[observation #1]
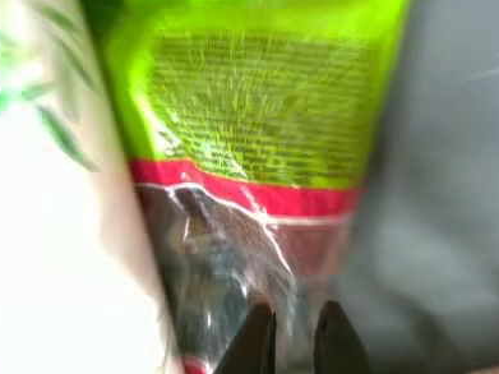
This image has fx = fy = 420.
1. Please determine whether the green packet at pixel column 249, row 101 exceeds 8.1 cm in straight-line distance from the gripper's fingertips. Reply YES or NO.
NO.
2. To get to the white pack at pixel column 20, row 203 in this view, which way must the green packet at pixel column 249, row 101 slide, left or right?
Left.
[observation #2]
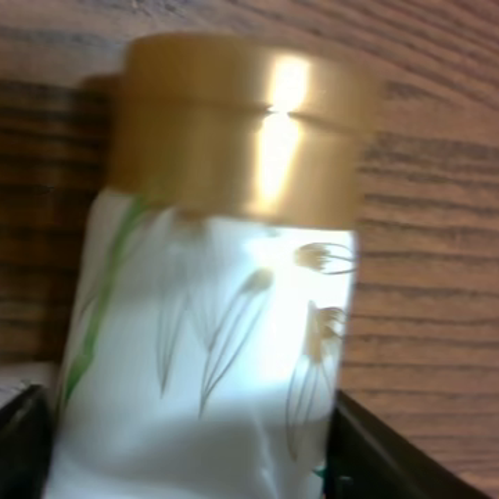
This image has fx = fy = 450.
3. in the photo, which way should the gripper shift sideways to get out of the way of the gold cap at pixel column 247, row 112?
Left.
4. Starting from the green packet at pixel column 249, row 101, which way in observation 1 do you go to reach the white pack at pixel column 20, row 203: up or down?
Down.
